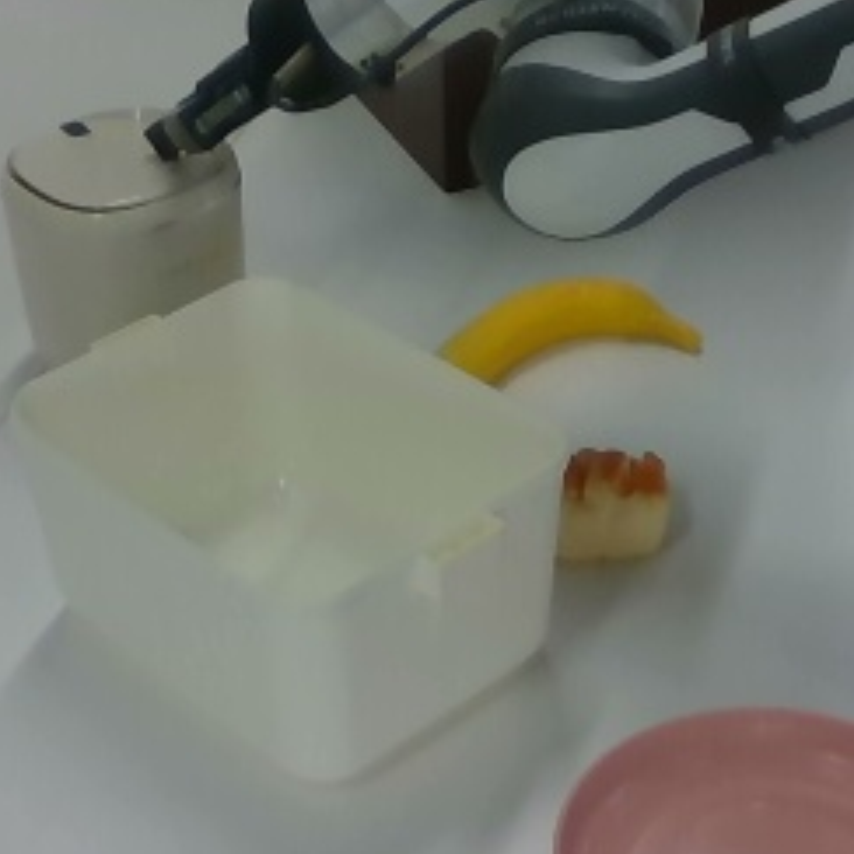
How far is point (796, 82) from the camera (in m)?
0.981
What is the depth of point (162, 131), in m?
1.253
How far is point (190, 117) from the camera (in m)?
1.174
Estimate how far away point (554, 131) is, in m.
1.025
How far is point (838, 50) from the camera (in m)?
0.967
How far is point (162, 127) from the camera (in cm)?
126.1
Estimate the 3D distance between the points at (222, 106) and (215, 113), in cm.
0.6
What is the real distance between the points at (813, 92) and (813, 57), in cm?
1.9
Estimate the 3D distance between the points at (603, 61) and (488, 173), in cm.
8.0
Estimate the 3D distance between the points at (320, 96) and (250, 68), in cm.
4.1
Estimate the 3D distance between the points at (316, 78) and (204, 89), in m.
0.091
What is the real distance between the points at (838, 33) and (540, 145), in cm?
14.9
